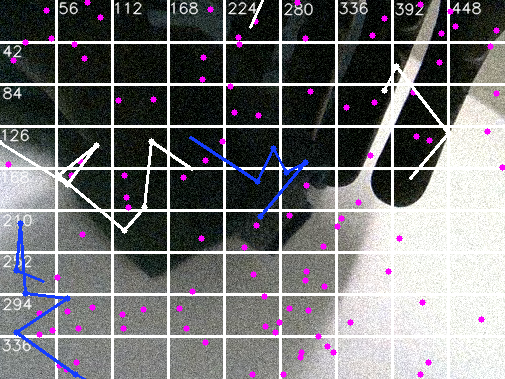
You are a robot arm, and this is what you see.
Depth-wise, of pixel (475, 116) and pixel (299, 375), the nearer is pixel (299, 375).
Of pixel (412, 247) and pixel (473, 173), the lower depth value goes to pixel (412, 247).
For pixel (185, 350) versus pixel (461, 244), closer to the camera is pixel (185, 350).
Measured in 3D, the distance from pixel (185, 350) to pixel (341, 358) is 3.0 inches.
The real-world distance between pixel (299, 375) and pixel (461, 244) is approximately 6.5 inches.
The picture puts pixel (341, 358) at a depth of 7.7 inches.
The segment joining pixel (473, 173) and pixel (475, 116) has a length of 7.3 inches.
